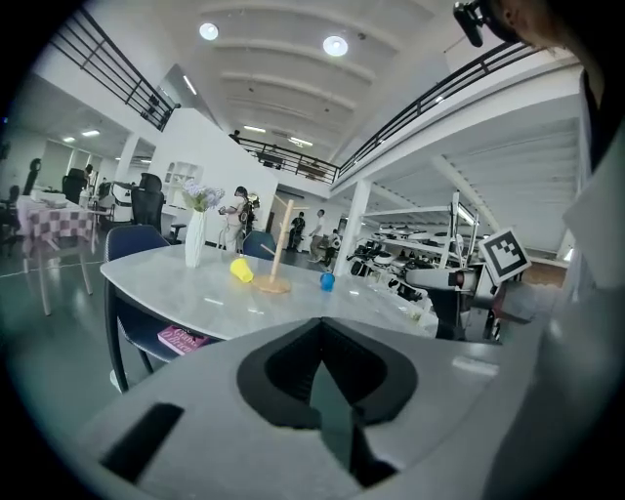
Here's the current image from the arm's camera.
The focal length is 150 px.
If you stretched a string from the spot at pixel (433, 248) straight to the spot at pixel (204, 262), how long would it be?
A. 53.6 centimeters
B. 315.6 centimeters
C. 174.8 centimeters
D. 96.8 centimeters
C. 174.8 centimeters
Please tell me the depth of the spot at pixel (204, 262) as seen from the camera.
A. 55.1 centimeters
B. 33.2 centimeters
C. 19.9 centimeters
A. 55.1 centimeters
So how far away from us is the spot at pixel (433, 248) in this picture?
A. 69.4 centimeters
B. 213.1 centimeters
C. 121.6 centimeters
C. 121.6 centimeters
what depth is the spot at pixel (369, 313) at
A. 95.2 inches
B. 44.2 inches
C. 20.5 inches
C. 20.5 inches
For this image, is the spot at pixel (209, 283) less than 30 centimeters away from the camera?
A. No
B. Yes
A. No
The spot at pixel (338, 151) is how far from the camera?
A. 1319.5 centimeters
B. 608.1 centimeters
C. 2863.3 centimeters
B. 608.1 centimeters
